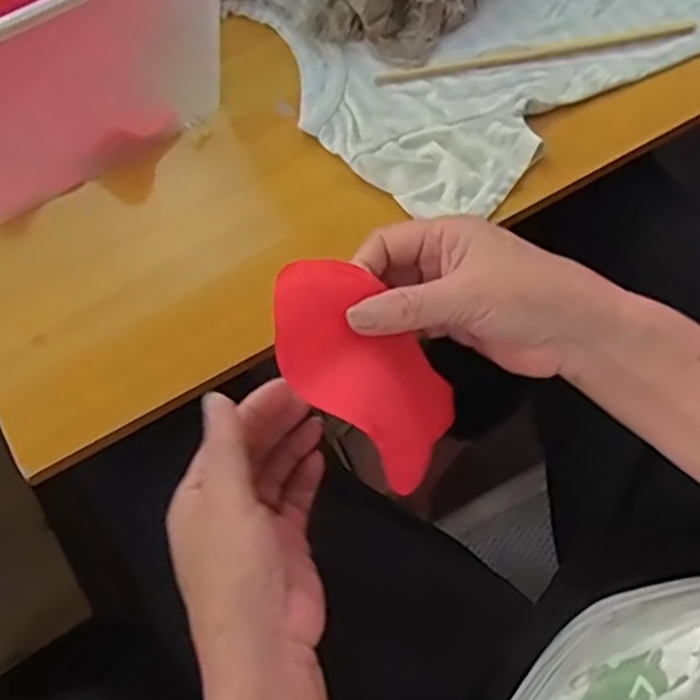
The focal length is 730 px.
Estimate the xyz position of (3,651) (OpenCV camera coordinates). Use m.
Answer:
(-0.310, 0.270, 0.655)

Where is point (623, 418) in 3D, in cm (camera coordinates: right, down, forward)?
(13.7, 3.5, 36.8)

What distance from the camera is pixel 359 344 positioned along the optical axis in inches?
13.73

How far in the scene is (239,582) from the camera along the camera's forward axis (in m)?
0.310

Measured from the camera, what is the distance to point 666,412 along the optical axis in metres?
0.348

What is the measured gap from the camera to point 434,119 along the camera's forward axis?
48.1 centimetres

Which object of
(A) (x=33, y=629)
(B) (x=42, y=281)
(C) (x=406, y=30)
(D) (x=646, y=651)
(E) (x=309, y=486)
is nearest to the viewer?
(D) (x=646, y=651)

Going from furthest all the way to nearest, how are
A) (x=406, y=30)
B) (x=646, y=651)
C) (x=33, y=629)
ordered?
(x=33, y=629)
(x=406, y=30)
(x=646, y=651)

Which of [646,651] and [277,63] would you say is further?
[277,63]

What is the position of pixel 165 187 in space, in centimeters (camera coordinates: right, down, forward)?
(-12.4, -10.9, 49.4)

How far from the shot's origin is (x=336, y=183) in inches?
18.56

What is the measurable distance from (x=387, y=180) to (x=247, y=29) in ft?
0.562

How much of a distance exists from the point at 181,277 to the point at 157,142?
3.53 inches

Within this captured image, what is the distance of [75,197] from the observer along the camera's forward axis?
0.487m

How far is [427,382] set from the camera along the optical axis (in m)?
0.367

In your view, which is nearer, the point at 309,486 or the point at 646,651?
the point at 646,651

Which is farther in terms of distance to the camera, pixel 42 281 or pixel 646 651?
pixel 42 281

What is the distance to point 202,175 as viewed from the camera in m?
0.494

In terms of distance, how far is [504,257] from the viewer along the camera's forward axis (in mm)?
350

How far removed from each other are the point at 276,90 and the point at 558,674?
1.293 feet

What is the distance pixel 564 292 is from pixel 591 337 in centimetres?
2.4

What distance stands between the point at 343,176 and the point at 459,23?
0.490 ft

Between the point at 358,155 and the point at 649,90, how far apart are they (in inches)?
8.11
